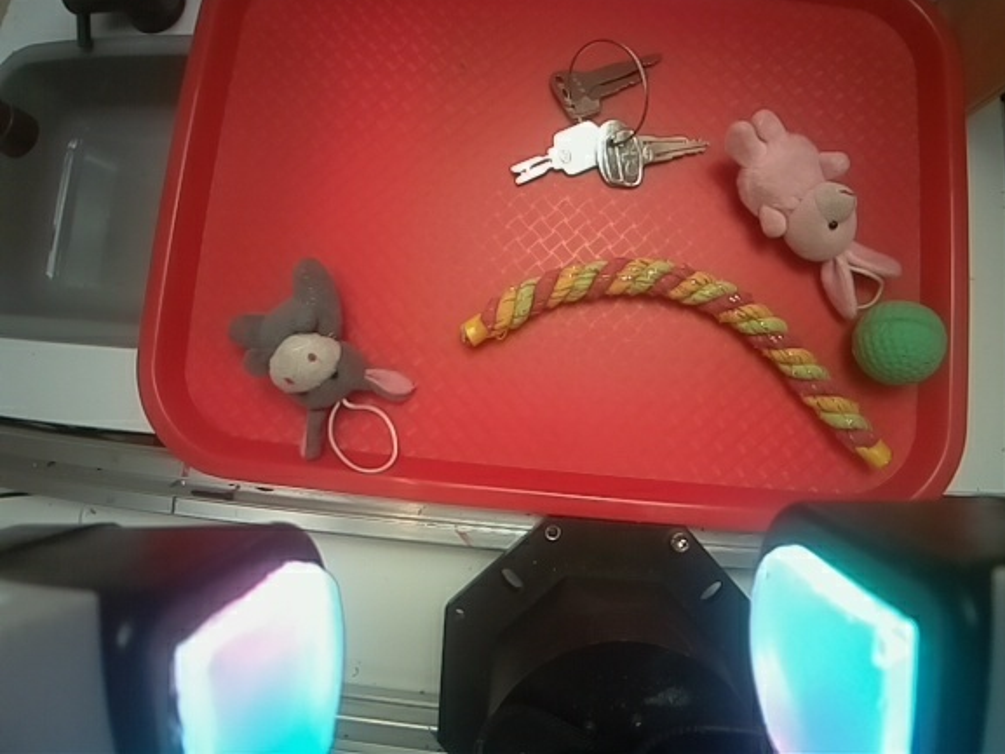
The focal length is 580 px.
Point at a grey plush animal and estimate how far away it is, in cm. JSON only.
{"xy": [309, 354], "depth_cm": 26.5}
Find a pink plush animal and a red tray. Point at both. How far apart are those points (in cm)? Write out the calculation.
Pink plush animal: at (802, 206), depth ~ 27.1 cm
Red tray: at (385, 126), depth ~ 30.1 cm
Gap across the image ~ 21.2 cm
Depth gap = 30.1 - 27.1 = 3.0 cm
Straight-line distance = sqrt(gap across the image**2 + depth gap**2) = sqrt(21.2**2 + 3.0**2) = 21.4 cm
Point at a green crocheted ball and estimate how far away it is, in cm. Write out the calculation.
Location: (897, 342)
Edge pixels: (854, 343), (946, 343)
Size in the image = 946 - 854 = 92 px
Real size ~ 4.0 cm
Depth = focal length * real size / size in the image = 580 * 4.0 / 92 = 25.2 cm
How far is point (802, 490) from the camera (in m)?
0.277
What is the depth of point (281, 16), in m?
0.308
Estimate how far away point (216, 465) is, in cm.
27.5
